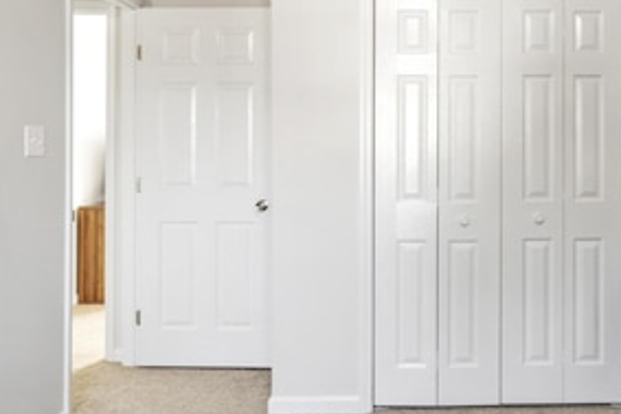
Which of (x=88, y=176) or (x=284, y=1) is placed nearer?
(x=284, y=1)

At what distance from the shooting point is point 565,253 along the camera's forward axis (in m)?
2.97

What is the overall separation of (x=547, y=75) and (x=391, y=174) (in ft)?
2.93

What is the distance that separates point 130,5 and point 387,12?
5.02 feet

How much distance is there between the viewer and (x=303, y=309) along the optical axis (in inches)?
124

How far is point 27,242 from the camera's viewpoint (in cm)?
286

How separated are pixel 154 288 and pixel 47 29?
5.29ft

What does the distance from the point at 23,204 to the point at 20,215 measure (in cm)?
4

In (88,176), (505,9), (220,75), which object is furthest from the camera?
(88,176)

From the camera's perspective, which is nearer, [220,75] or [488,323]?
[488,323]

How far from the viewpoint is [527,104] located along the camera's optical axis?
115 inches

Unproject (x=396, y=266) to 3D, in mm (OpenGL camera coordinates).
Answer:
(429, -280, -3104)

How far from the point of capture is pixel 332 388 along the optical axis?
315cm

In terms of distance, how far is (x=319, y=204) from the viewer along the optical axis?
10.1 ft

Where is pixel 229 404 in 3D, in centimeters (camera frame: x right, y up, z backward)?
(-36, -96, -337)

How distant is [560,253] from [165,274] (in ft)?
7.31

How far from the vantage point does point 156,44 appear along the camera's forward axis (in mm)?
3826

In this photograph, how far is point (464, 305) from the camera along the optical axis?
3.07 m

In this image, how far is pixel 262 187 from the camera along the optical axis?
3778 mm

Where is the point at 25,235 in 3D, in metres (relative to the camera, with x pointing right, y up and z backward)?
(-1.11, -0.10, -2.85)

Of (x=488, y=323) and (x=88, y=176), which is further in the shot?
(x=88, y=176)

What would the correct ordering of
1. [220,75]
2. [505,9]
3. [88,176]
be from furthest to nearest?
[88,176], [220,75], [505,9]

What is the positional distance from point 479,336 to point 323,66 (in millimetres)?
1493
